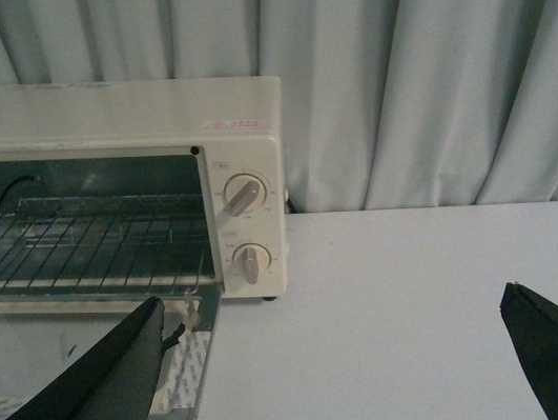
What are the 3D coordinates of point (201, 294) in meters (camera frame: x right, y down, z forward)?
(-0.080, 0.087, 0.434)

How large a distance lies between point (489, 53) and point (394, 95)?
122 mm

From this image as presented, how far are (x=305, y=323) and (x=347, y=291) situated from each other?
71 mm

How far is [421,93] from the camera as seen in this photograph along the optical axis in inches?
20.05

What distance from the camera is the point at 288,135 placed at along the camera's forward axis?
0.554 metres

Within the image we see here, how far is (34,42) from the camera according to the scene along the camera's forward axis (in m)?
0.508

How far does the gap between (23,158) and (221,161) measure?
0.168 metres

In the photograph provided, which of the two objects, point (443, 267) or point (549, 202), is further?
point (549, 202)

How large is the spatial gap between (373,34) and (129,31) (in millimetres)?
285

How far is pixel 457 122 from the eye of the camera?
538 millimetres

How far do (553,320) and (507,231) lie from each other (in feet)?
1.832

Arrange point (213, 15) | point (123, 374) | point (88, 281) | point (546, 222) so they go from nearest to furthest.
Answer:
point (123, 374) → point (88, 281) → point (213, 15) → point (546, 222)

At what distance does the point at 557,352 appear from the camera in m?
0.081

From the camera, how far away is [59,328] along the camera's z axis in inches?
17.46

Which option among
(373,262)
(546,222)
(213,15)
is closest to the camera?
(213,15)

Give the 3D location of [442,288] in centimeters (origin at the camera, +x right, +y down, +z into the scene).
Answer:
(19.1, 9.2, 48.4)

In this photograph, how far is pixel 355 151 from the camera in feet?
1.882

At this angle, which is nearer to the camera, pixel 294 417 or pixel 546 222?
pixel 294 417

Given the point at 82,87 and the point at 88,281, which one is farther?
the point at 82,87

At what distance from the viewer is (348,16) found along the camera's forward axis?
0.472 metres

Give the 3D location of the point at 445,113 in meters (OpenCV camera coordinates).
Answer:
(0.211, -0.123, 0.525)

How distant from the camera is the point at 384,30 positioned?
48.6 centimetres

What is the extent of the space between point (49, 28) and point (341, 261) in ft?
1.464
